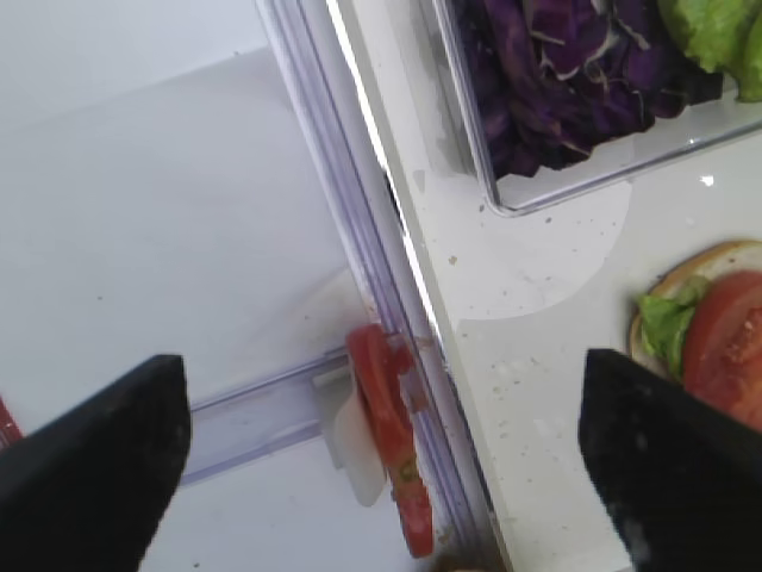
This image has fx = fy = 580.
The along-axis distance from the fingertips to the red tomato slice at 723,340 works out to 4.3 in.
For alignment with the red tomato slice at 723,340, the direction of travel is right.
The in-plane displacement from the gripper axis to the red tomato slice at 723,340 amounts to 5.5 in right and 1.9 in down.
